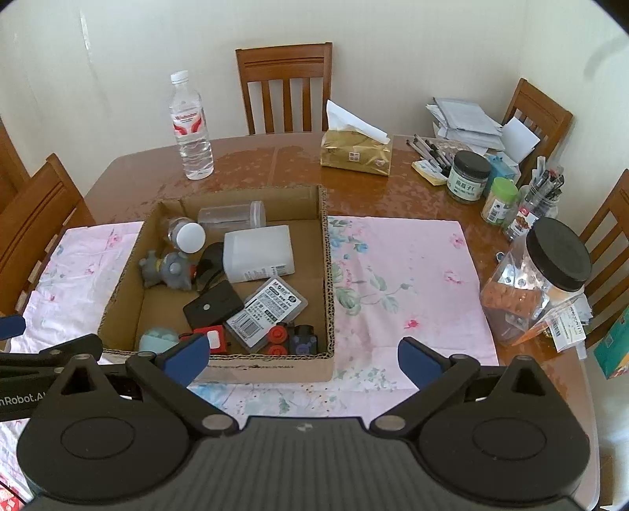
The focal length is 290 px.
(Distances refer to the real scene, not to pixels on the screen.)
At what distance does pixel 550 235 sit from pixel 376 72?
1148 mm

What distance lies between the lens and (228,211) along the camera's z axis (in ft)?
1.27

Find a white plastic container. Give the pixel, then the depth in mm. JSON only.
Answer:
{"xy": [260, 253], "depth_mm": 345}

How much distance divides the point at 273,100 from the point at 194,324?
1.12 m

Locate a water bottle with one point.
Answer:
[192,125]

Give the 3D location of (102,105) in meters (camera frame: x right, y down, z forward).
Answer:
(-1.043, -0.843, 1.062)

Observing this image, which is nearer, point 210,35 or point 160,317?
point 160,317

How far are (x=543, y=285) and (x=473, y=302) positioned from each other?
0.389ft

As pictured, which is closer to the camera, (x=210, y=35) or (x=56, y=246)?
(x=56, y=246)

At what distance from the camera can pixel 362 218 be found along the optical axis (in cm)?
45.1

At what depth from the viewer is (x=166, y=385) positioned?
0.224 ft

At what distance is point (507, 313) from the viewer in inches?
11.83

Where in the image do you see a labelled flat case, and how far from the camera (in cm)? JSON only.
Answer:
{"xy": [275, 311], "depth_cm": 32.5}

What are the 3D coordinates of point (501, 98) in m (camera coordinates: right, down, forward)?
(0.981, -0.854, 1.028)

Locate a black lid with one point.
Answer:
(560, 253)

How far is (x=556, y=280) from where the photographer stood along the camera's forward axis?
0.21 metres

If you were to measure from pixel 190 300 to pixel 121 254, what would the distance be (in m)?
0.19

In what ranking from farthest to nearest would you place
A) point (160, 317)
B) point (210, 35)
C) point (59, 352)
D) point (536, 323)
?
point (210, 35), point (160, 317), point (536, 323), point (59, 352)

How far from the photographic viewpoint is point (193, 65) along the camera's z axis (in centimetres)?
98.9

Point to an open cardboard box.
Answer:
[326, 276]

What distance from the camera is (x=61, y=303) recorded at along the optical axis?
14.48 inches

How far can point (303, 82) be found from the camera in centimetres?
104.2

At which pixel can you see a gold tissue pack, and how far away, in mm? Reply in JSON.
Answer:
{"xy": [356, 151], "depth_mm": 501}
